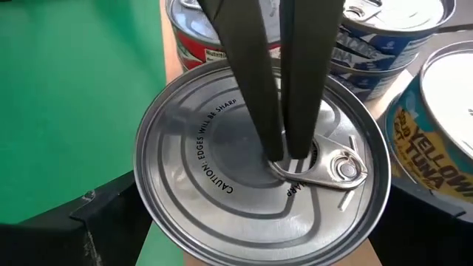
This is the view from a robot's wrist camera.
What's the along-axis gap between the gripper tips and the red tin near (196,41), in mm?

44 mm from the fingertips.

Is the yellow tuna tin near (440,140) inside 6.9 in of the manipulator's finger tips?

Yes.

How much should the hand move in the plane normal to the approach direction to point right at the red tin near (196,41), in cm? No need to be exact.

It's 3 cm left and 6 cm up.

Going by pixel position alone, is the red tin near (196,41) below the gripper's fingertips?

No.

